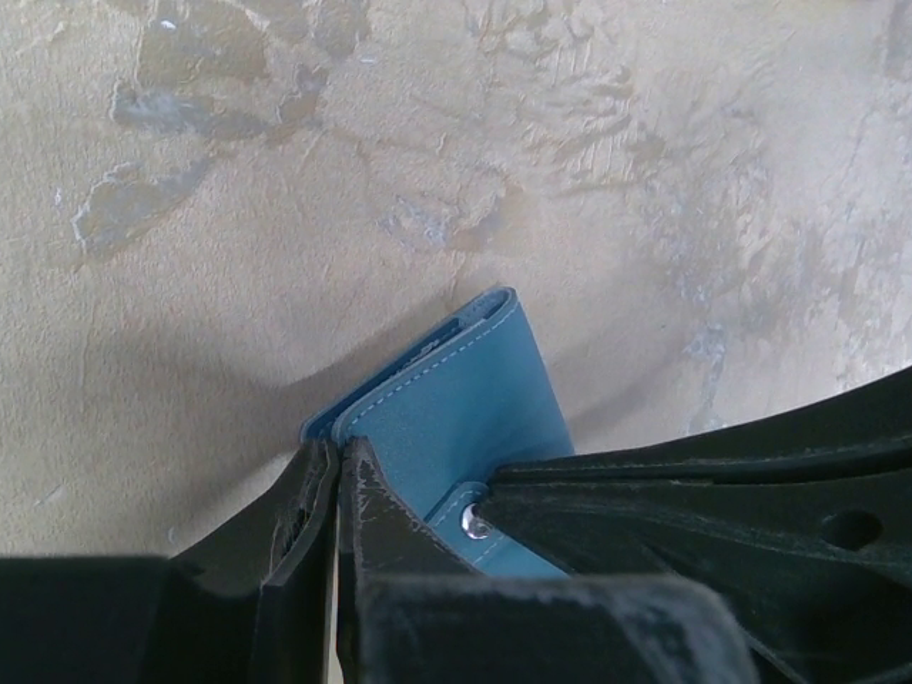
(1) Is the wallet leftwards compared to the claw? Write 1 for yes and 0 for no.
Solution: 0
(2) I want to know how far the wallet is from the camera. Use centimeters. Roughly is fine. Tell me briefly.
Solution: 17 cm or so.
